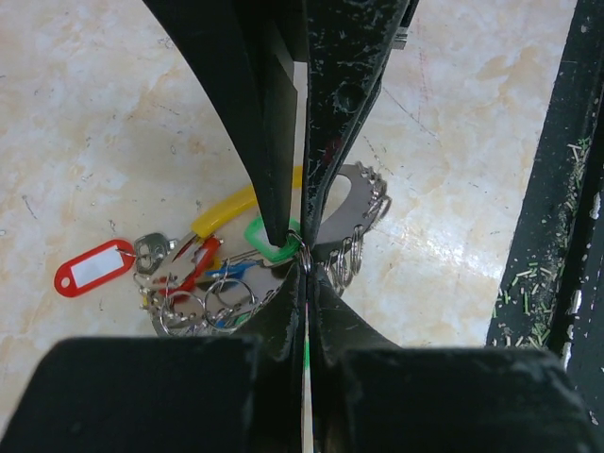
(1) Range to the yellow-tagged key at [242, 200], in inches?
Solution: 8.9 inches from the camera.
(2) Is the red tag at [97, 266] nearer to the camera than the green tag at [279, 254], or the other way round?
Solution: Looks like the green tag.
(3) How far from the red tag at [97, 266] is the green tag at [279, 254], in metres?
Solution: I get 0.124 metres.
